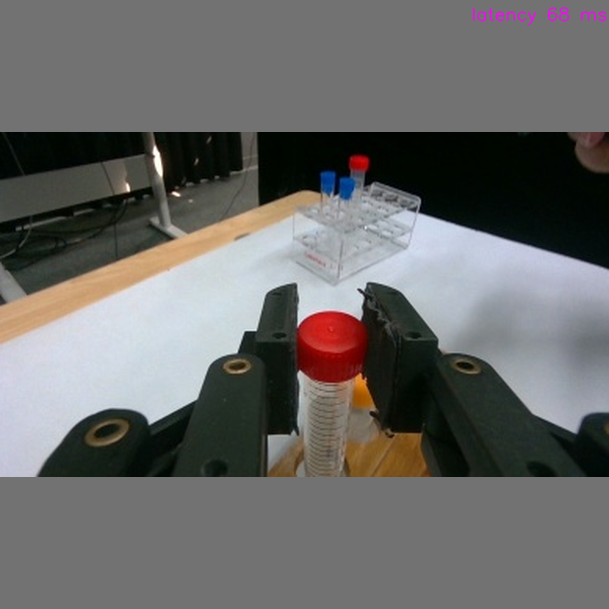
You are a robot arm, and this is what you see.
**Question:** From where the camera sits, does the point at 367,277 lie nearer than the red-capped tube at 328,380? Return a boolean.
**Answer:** False

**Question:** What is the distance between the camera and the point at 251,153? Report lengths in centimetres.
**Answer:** 271

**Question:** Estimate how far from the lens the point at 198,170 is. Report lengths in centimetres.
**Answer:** 235

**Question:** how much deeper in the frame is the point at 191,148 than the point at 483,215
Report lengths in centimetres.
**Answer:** 130

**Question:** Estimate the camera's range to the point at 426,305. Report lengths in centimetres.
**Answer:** 38

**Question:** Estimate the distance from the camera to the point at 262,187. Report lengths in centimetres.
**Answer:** 159

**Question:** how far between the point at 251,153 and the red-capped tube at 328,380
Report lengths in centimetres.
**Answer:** 293

